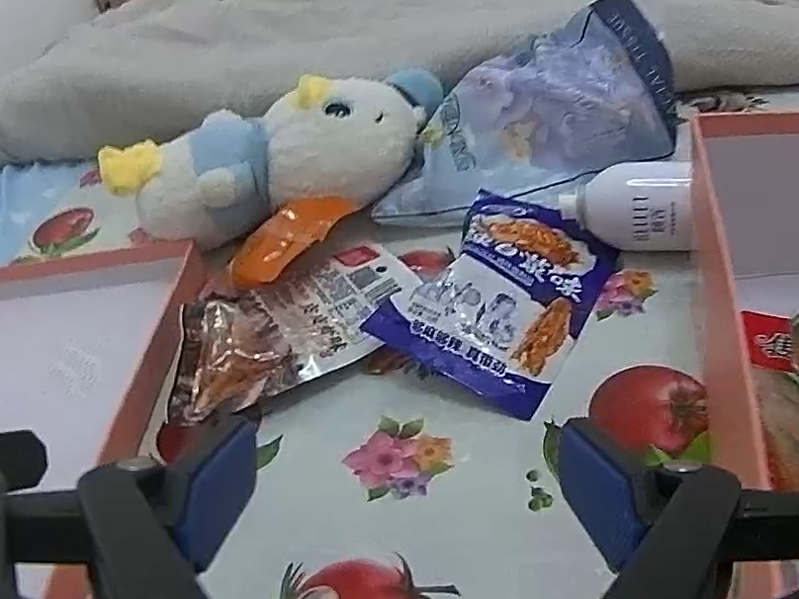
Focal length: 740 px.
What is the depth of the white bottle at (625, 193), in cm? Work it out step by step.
Physical size ~ 5.6 cm
Opposite edges: (625, 163), (625, 249)
Size in pixels = 249 - 163 = 86 px
Distance = focal length * physical size / size in pixels = 740 * 5.6 / 86 = 48.2 cm
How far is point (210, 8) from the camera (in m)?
0.822
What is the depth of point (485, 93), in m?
0.552
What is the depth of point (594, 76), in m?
0.521
